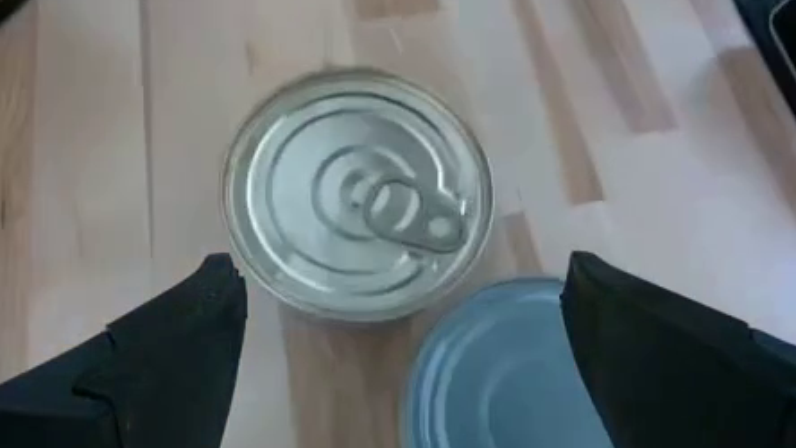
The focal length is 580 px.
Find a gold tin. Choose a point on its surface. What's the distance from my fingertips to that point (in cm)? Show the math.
Where the fingertips would meet: at (403, 286), depth ≈ 11.0 cm
Gold tin: at (361, 194), depth ≈ 18.4 cm
Ahead = object depth − fingertip depth = 18.4 − 11.0 = 7.4 cm
Right of the fingertips ≈ -0.6 cm
Down from the fingertips ≈ -1.6 cm
Total distance = √(ahead² + right² + down²) = √(7.4² + (-0.6)² + (-1.6)²) = 7.6 cm
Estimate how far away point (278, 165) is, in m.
0.19
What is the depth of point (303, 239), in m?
0.18
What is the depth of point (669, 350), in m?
0.07
